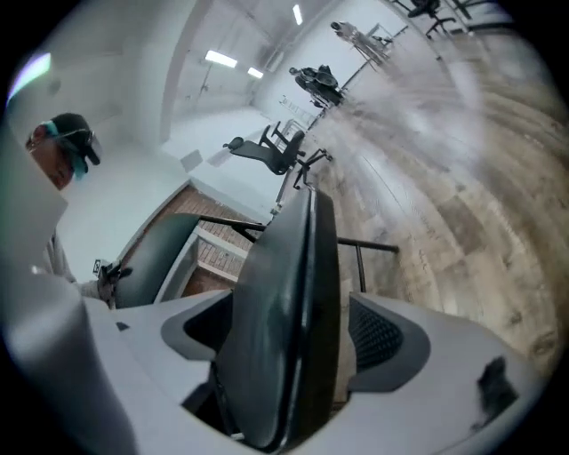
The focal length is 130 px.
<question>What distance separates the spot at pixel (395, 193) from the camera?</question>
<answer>51.3 cm</answer>
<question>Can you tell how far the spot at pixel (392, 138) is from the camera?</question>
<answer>65.0 cm</answer>
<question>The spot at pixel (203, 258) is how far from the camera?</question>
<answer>145.0 cm</answer>
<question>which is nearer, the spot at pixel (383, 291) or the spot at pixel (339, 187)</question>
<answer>the spot at pixel (383, 291)</answer>
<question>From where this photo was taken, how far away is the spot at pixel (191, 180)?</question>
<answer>170.5 cm</answer>
